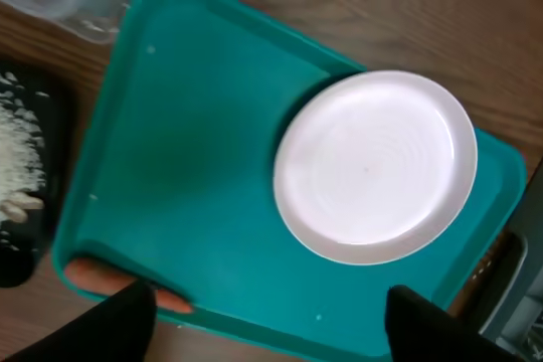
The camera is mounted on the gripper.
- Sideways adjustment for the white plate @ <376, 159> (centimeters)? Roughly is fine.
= 10 right
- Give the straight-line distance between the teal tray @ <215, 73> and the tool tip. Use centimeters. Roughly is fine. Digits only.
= 23
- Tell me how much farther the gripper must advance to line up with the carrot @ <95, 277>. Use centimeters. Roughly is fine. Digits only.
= 16
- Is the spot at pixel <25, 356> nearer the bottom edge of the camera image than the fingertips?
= yes
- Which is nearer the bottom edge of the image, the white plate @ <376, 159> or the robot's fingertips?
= the robot's fingertips
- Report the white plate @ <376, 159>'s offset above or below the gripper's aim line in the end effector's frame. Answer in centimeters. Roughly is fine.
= 5 down
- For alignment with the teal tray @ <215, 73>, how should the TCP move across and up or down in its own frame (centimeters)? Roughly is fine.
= 5 left; 3 up
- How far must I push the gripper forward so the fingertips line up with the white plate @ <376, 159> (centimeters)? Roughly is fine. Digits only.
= 22
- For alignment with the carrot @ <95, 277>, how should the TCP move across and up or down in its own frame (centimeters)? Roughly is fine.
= 16 left; 14 down
